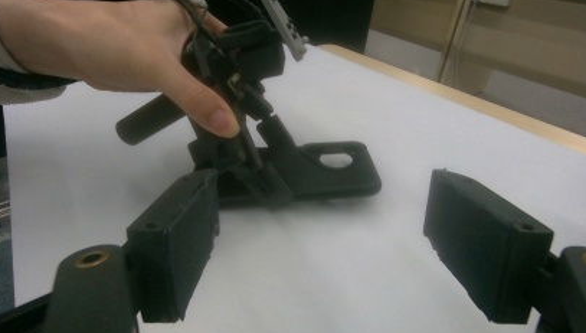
point (403, 240) camera distance (cm)	24.2
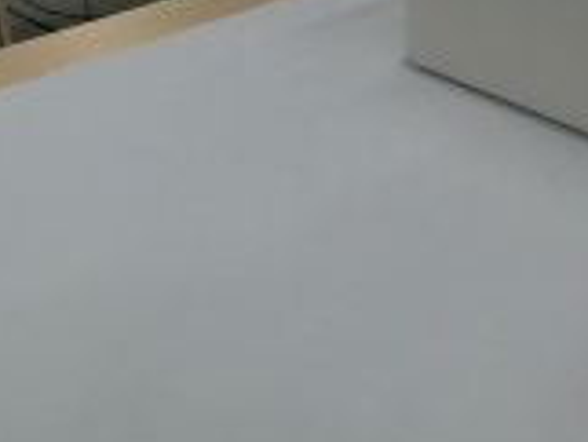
point (480, 180) camera distance (cm)	37.5
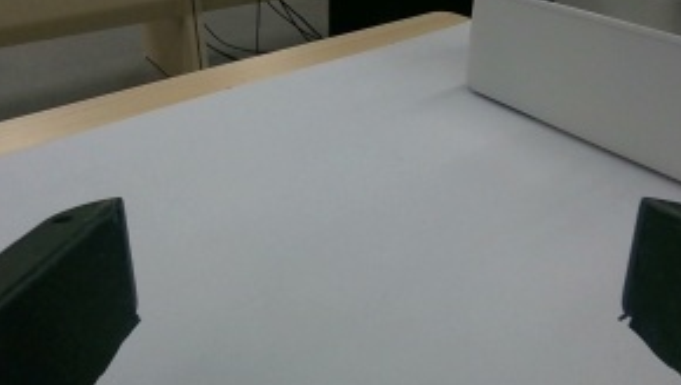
point (318, 268) camera distance (cm)	27.5
